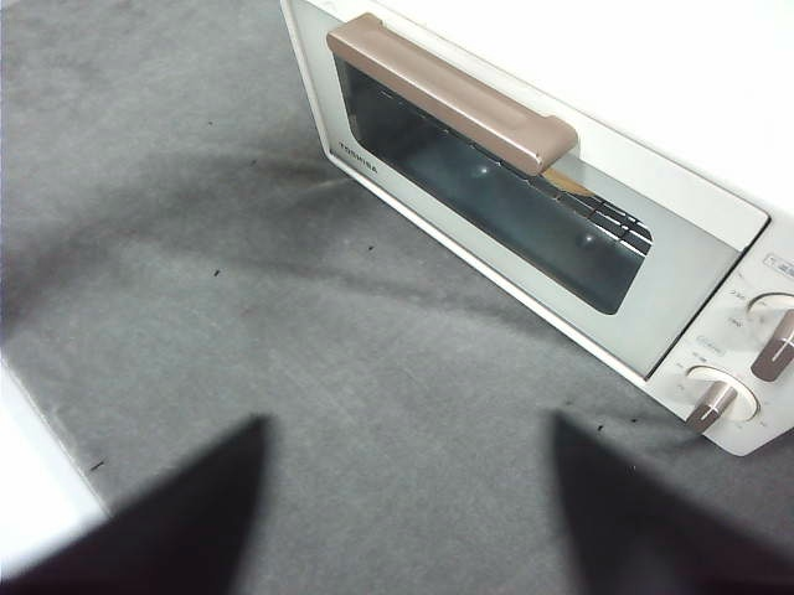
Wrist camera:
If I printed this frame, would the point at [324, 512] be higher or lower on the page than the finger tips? Lower.
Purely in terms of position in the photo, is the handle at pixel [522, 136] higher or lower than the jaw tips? Higher.
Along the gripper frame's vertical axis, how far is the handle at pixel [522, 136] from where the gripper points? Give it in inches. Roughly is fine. Up 2 inches.
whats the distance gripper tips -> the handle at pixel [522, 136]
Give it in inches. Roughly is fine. 6 inches.
